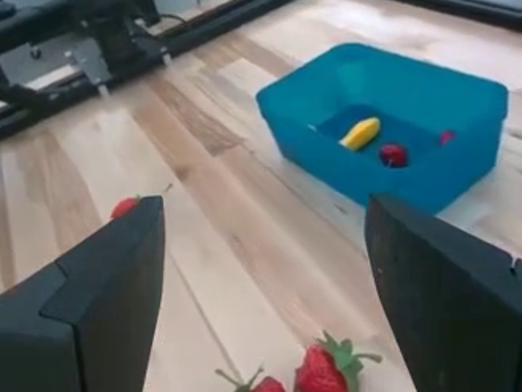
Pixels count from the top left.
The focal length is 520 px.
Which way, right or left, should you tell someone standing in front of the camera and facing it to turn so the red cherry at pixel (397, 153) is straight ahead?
left
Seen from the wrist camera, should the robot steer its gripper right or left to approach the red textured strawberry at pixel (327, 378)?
right
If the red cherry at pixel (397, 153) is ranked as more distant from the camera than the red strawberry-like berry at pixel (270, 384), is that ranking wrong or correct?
correct
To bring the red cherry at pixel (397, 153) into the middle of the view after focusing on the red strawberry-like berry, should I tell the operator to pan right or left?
right
